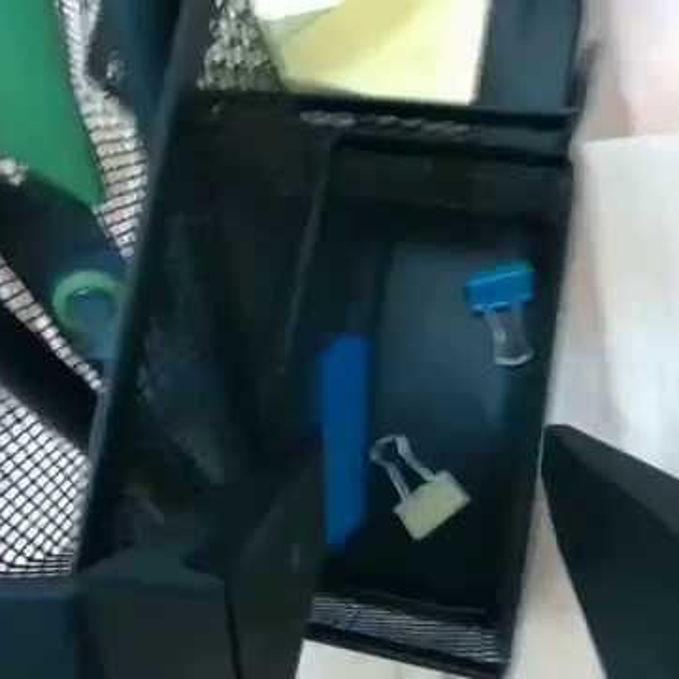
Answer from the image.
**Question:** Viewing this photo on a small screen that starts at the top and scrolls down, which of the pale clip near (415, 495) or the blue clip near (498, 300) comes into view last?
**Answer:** the pale clip

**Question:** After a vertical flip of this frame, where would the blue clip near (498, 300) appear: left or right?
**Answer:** right

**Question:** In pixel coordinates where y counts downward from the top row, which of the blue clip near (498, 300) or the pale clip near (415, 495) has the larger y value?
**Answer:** the pale clip

